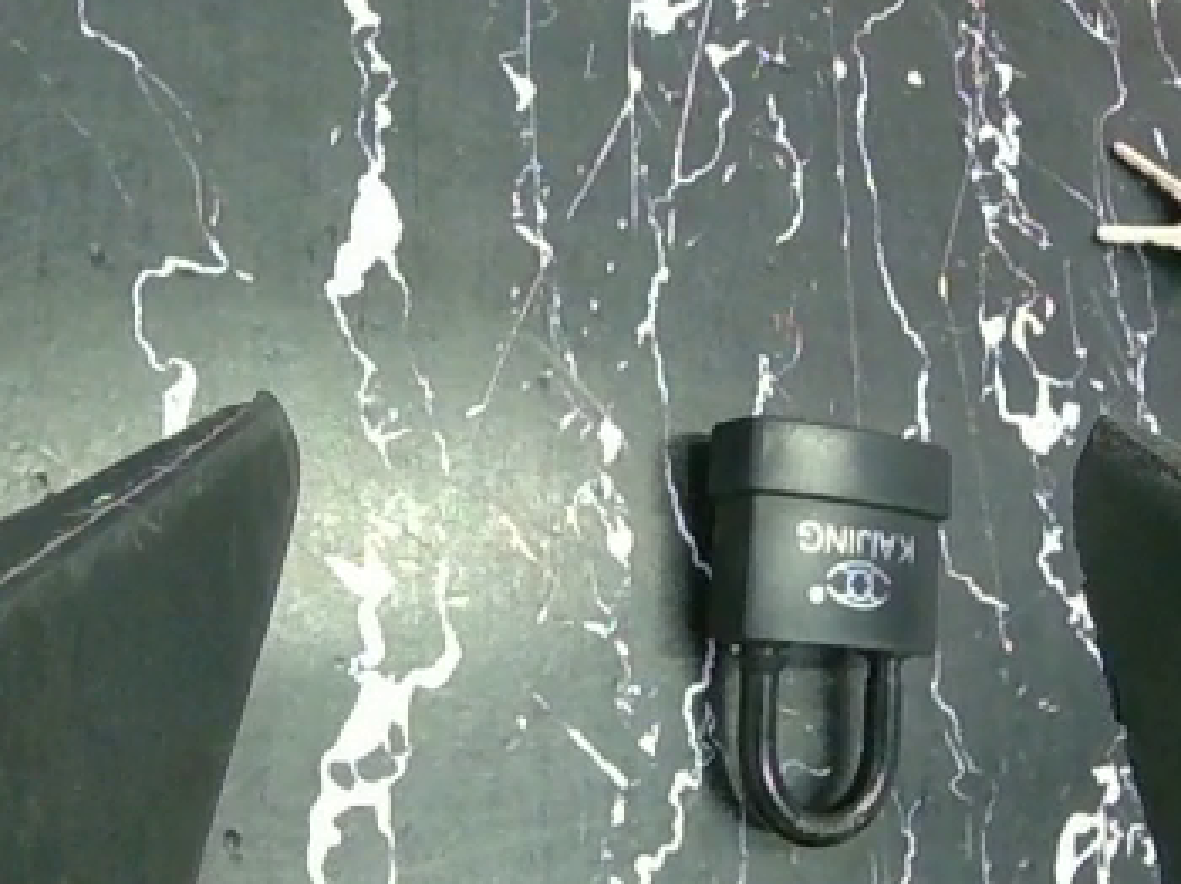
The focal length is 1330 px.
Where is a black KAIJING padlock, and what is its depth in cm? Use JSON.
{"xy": [831, 511], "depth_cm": 28.6}
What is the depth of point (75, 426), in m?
0.237
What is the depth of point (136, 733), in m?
0.109
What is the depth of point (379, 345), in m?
0.271
